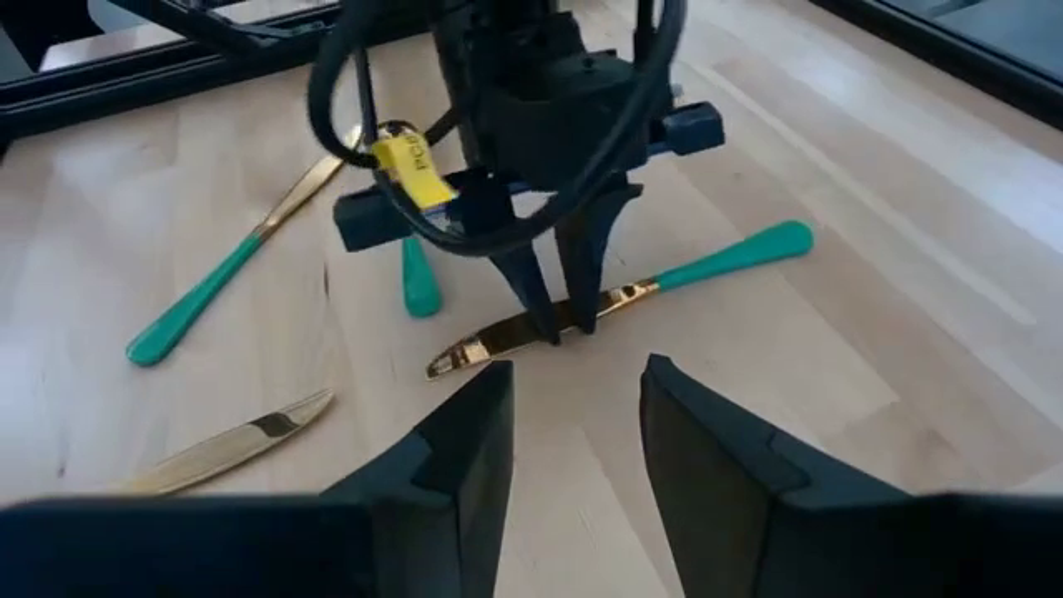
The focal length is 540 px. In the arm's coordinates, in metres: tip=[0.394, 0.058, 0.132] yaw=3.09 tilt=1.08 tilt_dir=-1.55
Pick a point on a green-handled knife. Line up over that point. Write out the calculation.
Green-handled knife: at (623, 299)
Where the gripper would land: (602, 573)
Offset right in the picture ≈ 0.021 m
Offset up in the picture ≈ 0.135 m
Picture right, in the arm's axes = (cos(yaw), sin(yaw)) = (cos(3.09), sin(3.09)) = (-0.999, 0.052)
Picture up, in the arm's axes = (-sin(yaw), cos(yaw)) = (-0.052, -0.999)
Move = offset right · picture right + offset up · picture up = 0.021 · (-0.999, 0.052) + 0.135 · (-0.052, -0.999) = (-0.028, -0.134) m
Goal = tip + move = (0.394, 0.058) + (-0.028, -0.134) = (0.366, -0.076) m
Length of the move = √((-0.028)² + (-0.134)²) = 0.137 m
Lined up before the move (within 0.02 m)? 0.137 ≥ 0.02, so no
